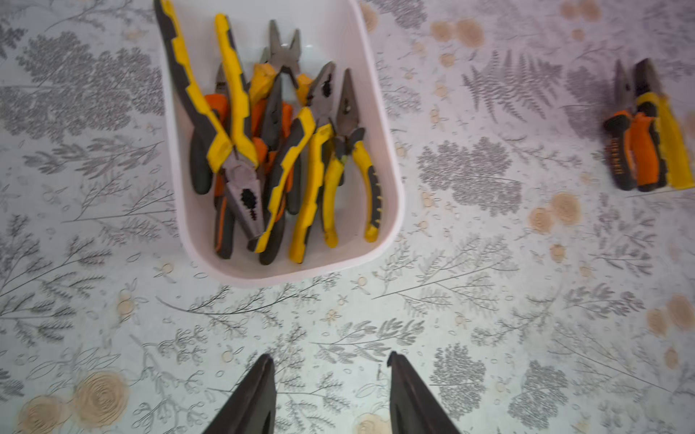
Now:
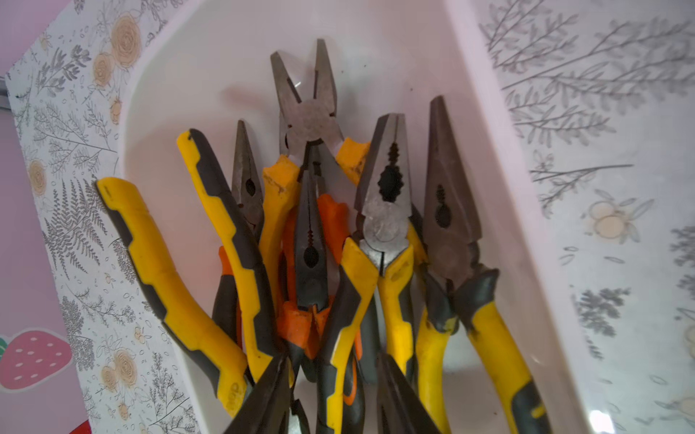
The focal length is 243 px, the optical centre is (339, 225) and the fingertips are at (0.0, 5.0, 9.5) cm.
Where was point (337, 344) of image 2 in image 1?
[287, 155]
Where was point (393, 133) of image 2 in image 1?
[330, 70]
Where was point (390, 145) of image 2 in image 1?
[328, 74]
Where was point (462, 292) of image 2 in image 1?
[351, 137]
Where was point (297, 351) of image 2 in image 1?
[256, 163]
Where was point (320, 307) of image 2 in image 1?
[273, 148]
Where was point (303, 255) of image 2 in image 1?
[270, 114]
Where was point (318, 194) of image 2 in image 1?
[280, 95]
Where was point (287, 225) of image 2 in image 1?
[261, 101]
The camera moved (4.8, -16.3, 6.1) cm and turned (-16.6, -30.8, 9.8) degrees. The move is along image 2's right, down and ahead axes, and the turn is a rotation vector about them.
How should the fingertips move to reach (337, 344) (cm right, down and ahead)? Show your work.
In image 1: (287, 155)
Lens distortion: small
Corrected for the turn = (287, 155) rotated by (16.6, 30.8, -9.8) degrees = (403, 65)
Disparity in y = 65 - 344 = -279 px
Pixels from centre = 65 - 225 = -160 px
Depth = (focal length · move down - pixels from centre · move ahead) / disparity = (243 · (-16.3) - (-160) · 6.1) / (-279) = (-3960.9 - (-976)) / (-279) = -2984.9 / (-279) = 10.7 cm
Right of the camera ≈ -0.1 cm
Down from the camera ≈ 4.9 cm
From the fingertips = (right, down, depth) - fingertips = (-0.1, 4.9, 10.7) - (0.0, 5.0, 9.5) = (-0.1, -0.1, 1.2) cm
Between the fingers? maybe
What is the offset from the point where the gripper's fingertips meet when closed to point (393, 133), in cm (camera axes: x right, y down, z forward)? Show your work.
In image 1: (330, 70)
Lens distortion: small, but non-square pixels can throw off triangulation
Estimated depth ≈ 9.6 cm
Right of the camera ≈ 2.1 cm
Down from the camera ≈ -3.4 cm
From the fingertips = (right, down, depth) - fingertips = (2.1, -3.4, 9.6) - (0.0, 5.0, 9.5) = (2.1, -8.4, 0.1) cm
Between the fingers? no
